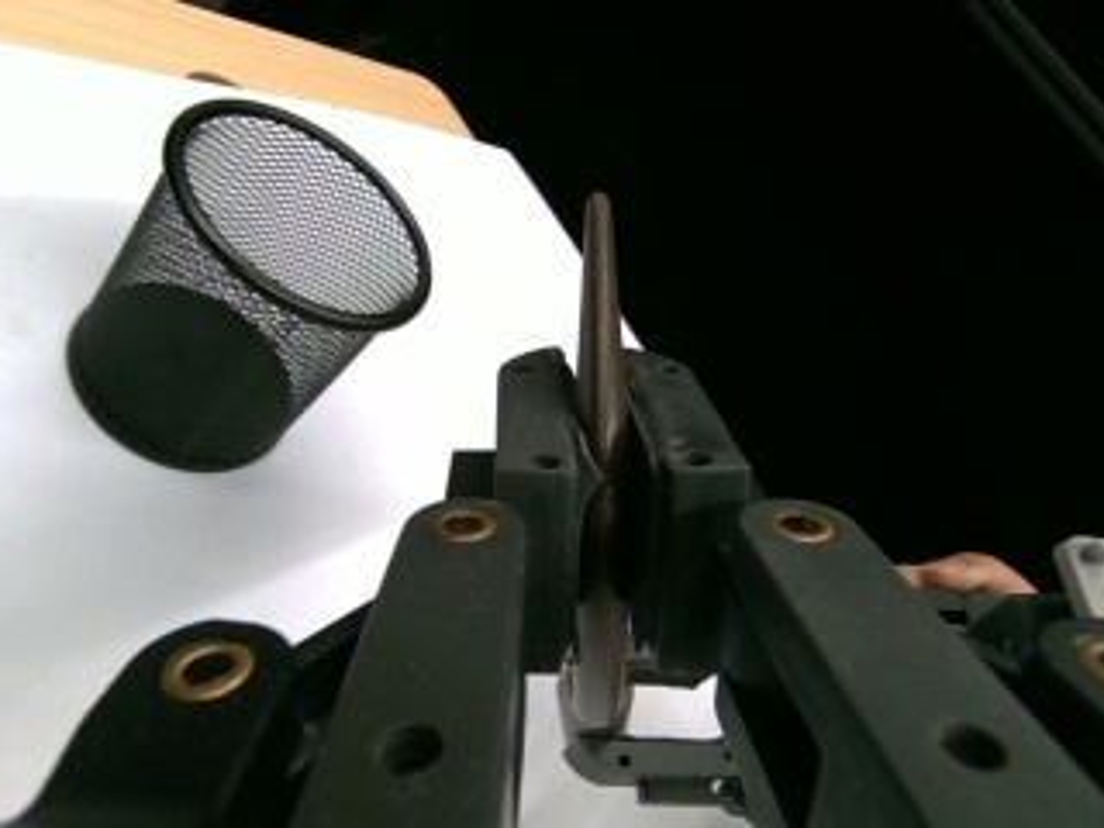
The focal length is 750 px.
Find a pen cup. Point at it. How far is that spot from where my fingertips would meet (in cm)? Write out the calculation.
Where the fingertips would meet: at (604, 428), depth ≈ 11.2 cm
Pen cup: at (201, 367), depth ≈ 23.2 cm
Ahead = object depth - fingertip depth = 23.2 - 11.2 = 12.0 cm
Right of the fingertips ≈ -11.4 cm
Down from the fingertips ≈ -1.7 cm
Total distance = sqrt(ahead^2 + right^2 + down^2) = sqrt(12.0^2 + (-11.4)^2 + (-1.7)^2) = 16.6 cm
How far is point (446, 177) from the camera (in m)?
0.52
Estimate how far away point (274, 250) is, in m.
0.29
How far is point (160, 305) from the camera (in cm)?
22.3
